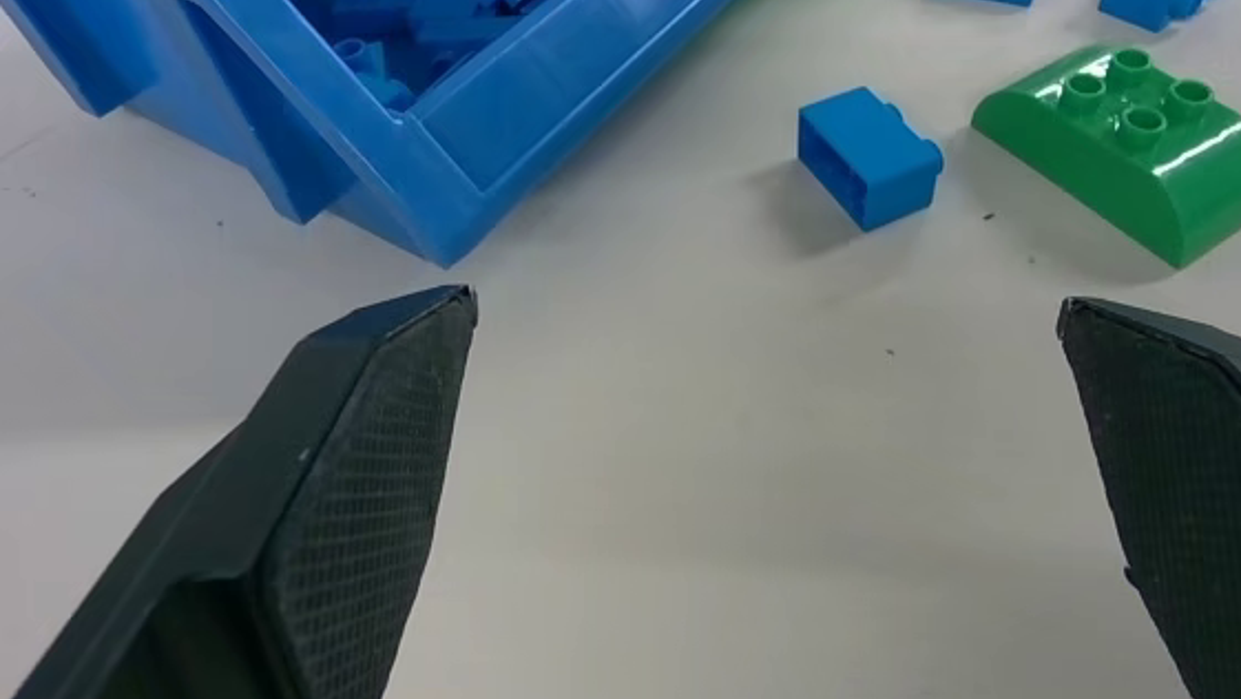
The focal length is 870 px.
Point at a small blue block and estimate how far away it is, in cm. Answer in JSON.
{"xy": [857, 147], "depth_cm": 19.4}
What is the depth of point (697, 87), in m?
0.237
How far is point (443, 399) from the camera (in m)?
0.091
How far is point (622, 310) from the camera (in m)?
0.187
